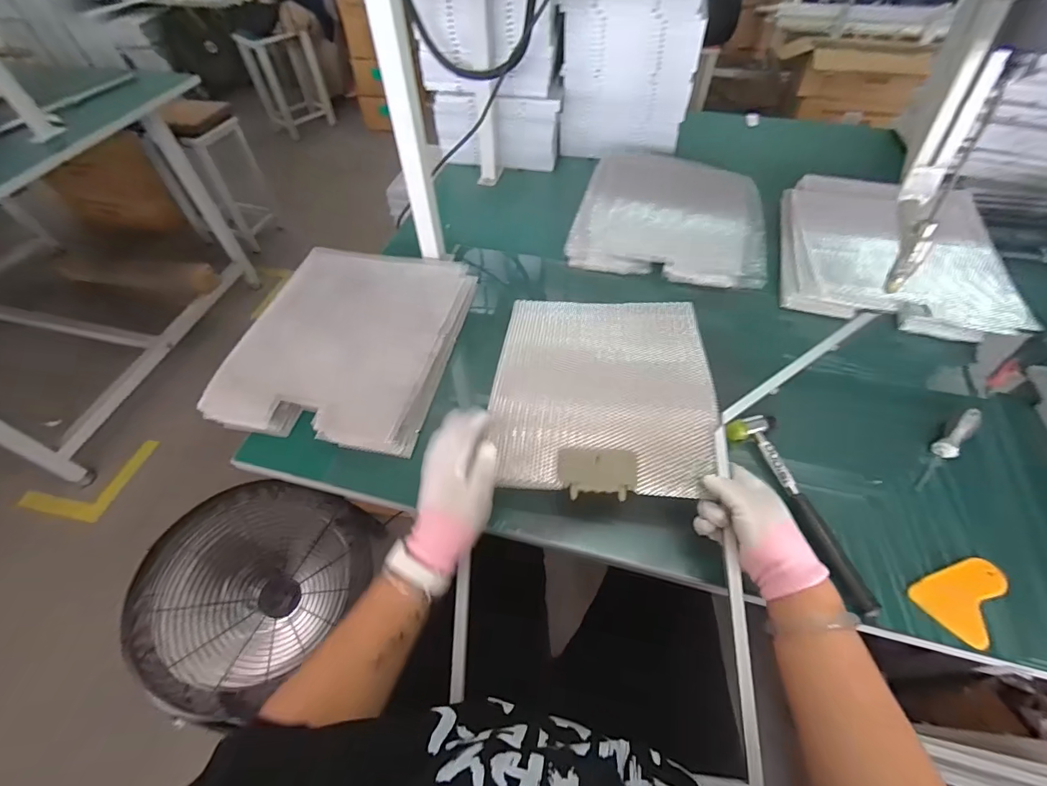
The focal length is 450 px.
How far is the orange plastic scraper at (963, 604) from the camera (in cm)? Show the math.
Edges: (908, 587), (989, 649)
Physical span across the view ≈ 11.0 cm
Span in pixels = sqrt((989 - 908)^2 + (649 - 587)^2) = 102 px
Distance = focal length * physical span / span in pixels = 450 * 11.0 / 102 = 48.5 cm
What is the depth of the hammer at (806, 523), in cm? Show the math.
Edges: (736, 418), (880, 611)
Physical span across the view ≈ 28.7 cm
Span in pixels = sqrt((880 - 736)^2 + (611 - 418)^2) = 241 px
Distance = focal length * physical span / span in pixels = 450 * 28.7 / 241 = 53.6 cm
